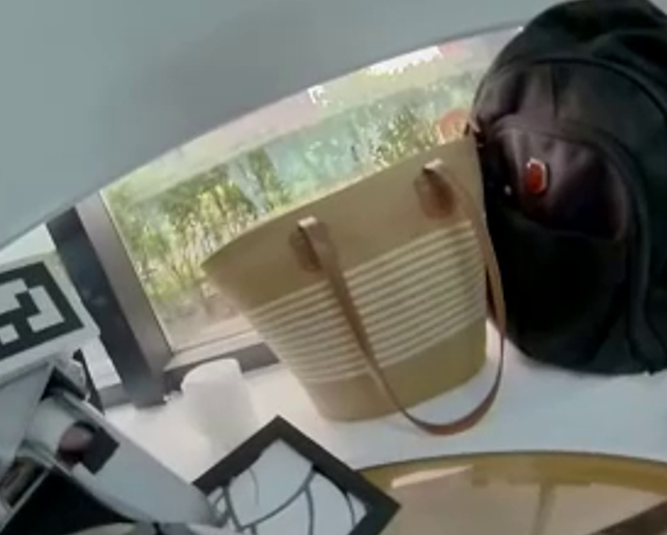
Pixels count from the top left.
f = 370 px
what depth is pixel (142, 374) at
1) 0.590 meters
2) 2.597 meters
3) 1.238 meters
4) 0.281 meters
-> 1) 0.590 meters
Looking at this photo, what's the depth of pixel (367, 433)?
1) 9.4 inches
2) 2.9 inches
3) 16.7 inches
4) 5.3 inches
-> 3) 16.7 inches
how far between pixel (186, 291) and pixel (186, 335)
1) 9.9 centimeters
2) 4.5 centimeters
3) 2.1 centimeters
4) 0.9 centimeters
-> 1) 9.9 centimeters
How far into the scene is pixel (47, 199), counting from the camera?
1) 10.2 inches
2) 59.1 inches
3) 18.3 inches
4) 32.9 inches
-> 3) 18.3 inches
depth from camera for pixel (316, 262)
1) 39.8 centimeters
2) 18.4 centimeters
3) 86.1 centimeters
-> 1) 39.8 centimeters
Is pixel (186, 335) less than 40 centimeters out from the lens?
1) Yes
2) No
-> 2) No
